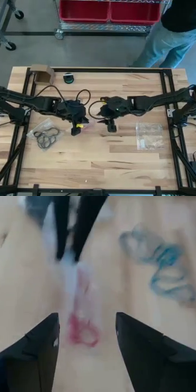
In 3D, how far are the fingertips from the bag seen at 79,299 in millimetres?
165 millimeters
